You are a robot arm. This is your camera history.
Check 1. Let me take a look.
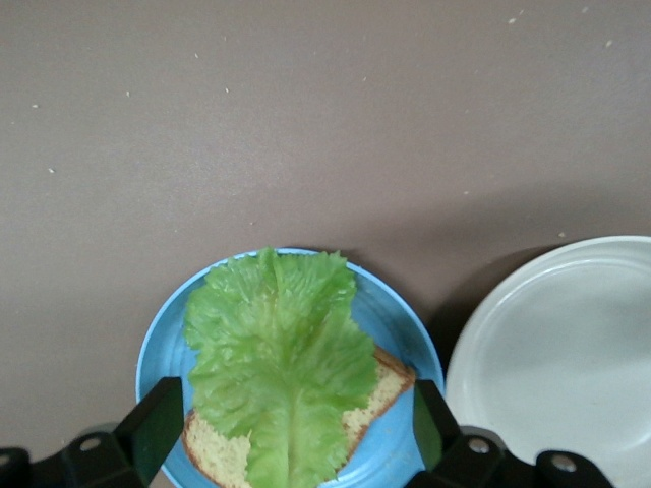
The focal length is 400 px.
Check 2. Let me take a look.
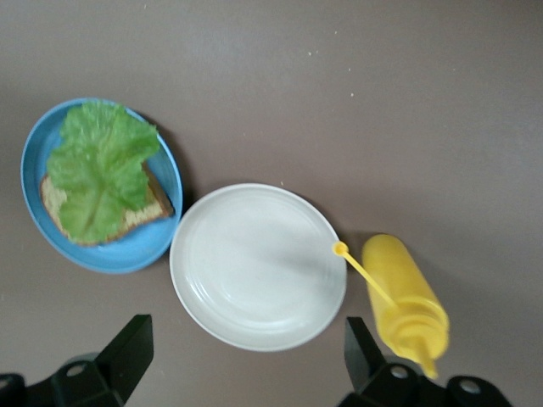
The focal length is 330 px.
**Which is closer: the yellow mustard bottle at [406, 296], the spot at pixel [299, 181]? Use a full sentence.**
Depth-wise, of the yellow mustard bottle at [406, 296] and the spot at pixel [299, 181], the nearer is the yellow mustard bottle at [406, 296].

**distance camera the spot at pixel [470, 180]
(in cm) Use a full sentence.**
The spot at pixel [470, 180] is at a depth of 33.0 centimeters.

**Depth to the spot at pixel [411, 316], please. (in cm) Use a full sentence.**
Looking through the camera, the spot at pixel [411, 316] is about 21.7 centimeters away.

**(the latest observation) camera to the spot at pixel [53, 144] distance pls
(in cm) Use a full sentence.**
The distance between the lens and the spot at pixel [53, 144] is 38.5 centimeters.

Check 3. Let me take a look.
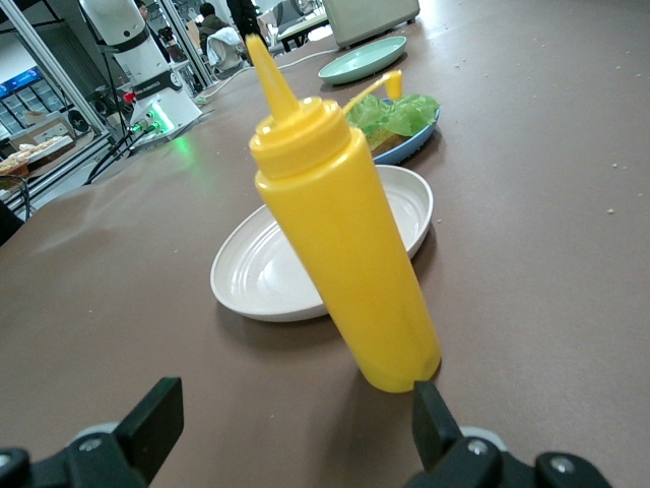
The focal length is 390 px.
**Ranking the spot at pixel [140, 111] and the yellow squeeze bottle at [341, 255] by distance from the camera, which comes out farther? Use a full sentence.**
When the spot at pixel [140, 111] and the yellow squeeze bottle at [341, 255] are compared by camera distance, the farther is the spot at pixel [140, 111].

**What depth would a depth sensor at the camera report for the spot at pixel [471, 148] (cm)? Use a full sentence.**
The photo places the spot at pixel [471, 148] at a depth of 39.9 centimeters.

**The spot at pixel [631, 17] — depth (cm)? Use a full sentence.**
From where the picture was taken, the spot at pixel [631, 17] is about 51.1 centimeters away.

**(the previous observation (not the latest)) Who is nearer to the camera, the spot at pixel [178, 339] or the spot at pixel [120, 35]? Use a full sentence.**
Measured from the camera, the closer of the spot at pixel [178, 339] and the spot at pixel [120, 35] is the spot at pixel [120, 35].

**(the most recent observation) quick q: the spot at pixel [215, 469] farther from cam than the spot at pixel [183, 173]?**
no

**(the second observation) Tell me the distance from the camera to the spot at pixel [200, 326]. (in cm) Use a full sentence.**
The spot at pixel [200, 326] lies at roughly 42.3 centimeters from the camera.

